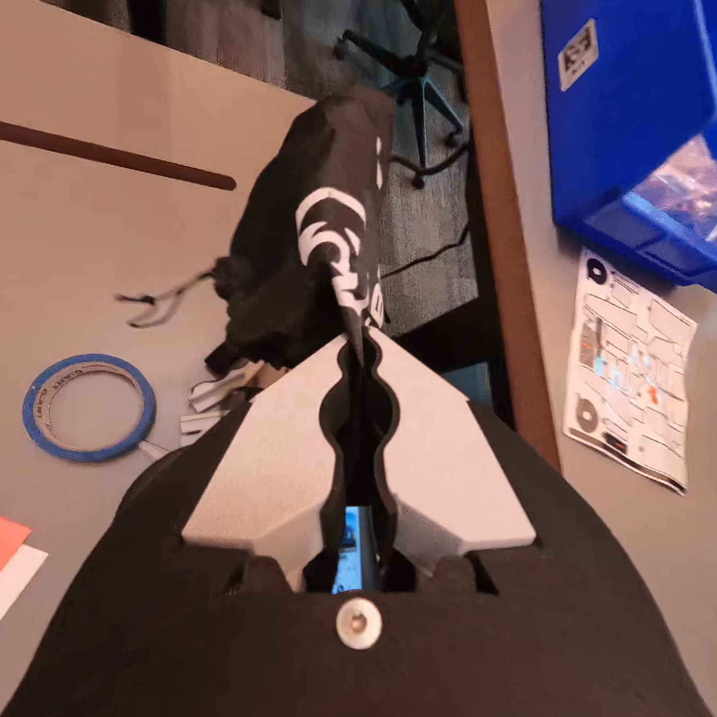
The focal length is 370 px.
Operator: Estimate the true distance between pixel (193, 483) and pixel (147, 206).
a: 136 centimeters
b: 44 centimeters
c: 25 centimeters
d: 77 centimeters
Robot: b
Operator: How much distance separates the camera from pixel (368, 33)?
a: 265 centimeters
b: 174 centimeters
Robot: b
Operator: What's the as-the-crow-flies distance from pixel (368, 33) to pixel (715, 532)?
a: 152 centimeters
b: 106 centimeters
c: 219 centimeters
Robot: c
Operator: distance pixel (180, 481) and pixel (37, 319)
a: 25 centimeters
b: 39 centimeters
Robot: b
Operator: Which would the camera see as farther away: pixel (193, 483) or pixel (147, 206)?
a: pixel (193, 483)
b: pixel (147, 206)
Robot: b
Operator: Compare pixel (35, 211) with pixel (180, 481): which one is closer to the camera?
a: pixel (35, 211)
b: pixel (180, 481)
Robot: b
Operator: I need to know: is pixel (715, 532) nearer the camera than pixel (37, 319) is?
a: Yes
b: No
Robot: a
